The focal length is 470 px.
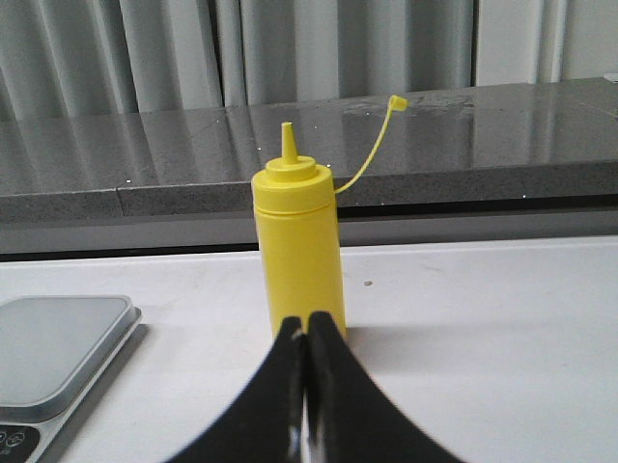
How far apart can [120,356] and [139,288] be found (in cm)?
12.7

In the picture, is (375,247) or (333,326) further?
(375,247)

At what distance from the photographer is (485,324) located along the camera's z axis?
16.97 inches

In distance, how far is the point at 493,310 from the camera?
1.482ft

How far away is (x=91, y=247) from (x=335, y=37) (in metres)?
0.73

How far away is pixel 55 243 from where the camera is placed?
64.9 centimetres

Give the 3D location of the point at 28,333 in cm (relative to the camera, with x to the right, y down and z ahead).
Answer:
(-24.6, 10.0, 42.6)

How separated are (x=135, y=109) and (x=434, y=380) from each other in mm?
1074

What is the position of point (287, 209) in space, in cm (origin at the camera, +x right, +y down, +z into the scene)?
(-1.3, -0.7, 33.1)

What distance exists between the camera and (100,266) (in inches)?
24.30

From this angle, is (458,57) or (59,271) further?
(458,57)

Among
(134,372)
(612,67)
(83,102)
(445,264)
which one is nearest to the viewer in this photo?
(134,372)

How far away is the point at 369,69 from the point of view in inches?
45.44

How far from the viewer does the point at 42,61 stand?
1222mm

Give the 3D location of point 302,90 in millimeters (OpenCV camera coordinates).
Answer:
(-8, -325, 1189)

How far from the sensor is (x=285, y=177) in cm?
33.3

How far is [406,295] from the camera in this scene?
0.49 m

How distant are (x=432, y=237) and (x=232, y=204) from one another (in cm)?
25.2

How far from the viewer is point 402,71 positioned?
1111mm

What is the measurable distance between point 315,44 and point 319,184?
2.904 feet

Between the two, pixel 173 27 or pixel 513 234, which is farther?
pixel 173 27

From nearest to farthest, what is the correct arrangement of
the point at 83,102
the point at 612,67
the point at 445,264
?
1. the point at 445,264
2. the point at 612,67
3. the point at 83,102

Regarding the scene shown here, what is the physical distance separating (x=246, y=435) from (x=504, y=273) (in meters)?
0.50
